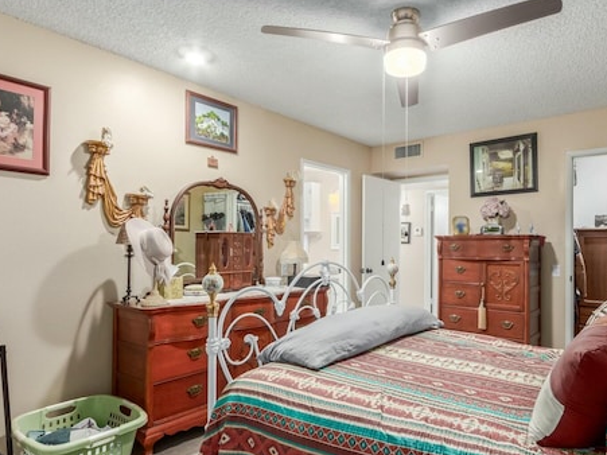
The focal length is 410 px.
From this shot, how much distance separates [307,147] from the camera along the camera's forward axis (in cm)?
456

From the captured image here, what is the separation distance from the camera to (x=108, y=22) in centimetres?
265

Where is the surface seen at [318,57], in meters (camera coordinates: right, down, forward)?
(0.12, -1.19, 2.94)

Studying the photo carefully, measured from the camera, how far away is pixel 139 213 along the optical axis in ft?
10.3

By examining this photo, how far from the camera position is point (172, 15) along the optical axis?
99.2 inches

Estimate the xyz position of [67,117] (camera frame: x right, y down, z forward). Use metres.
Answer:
(-1.50, -0.70, 2.87)

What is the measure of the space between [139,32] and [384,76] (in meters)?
1.70

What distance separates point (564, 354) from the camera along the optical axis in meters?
1.10

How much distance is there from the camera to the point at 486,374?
5.33 ft

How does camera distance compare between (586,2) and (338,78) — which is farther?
(338,78)

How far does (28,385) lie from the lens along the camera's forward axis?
8.66 feet

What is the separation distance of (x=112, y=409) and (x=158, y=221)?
133 centimetres

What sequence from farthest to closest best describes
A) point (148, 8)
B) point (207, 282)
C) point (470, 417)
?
point (148, 8)
point (207, 282)
point (470, 417)

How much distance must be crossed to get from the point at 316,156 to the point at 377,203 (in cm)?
106

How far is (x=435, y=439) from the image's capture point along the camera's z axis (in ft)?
3.76

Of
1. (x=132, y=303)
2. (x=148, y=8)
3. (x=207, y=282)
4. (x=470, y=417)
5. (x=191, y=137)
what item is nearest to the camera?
(x=470, y=417)

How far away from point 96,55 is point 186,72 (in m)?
0.60

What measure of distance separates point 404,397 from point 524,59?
2.58 m

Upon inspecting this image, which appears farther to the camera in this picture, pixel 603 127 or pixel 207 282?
pixel 603 127

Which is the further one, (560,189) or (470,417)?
(560,189)

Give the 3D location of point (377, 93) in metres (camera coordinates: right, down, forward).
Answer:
(0.65, -1.15, 3.55)

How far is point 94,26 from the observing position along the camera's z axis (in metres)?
2.71

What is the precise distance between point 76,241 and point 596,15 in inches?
136
